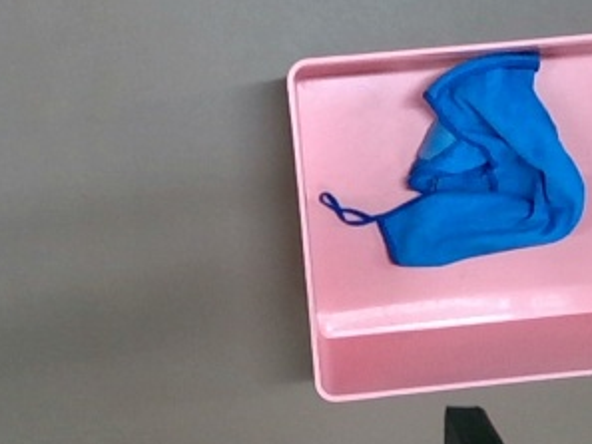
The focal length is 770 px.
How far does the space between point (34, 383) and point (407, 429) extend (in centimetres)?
31.5

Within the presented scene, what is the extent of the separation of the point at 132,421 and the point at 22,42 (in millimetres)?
326

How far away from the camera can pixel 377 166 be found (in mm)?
629

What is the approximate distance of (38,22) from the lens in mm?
595

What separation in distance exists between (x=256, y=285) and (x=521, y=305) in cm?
22.2

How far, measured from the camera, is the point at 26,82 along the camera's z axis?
1.980ft

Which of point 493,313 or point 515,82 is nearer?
point 515,82

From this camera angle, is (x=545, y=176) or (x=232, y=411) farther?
(x=232, y=411)

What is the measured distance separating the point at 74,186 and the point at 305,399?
26.1 centimetres

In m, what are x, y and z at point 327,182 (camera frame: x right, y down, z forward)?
(0.025, -0.033, 0.629)

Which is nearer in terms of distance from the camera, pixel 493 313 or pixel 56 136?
pixel 56 136

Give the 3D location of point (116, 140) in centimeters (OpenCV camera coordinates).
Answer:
(-14.5, -6.6, 61.6)

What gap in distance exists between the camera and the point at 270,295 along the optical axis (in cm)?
64.6

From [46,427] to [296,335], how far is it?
0.223 m

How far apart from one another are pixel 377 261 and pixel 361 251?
1.6 cm

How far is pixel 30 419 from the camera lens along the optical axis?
657mm

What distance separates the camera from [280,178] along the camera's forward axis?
0.628 meters

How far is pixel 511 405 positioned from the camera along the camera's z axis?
0.674m

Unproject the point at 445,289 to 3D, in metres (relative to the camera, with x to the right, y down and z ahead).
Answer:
(0.123, 0.055, 0.654)

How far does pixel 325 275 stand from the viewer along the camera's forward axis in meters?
0.644

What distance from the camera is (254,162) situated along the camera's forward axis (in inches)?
24.60
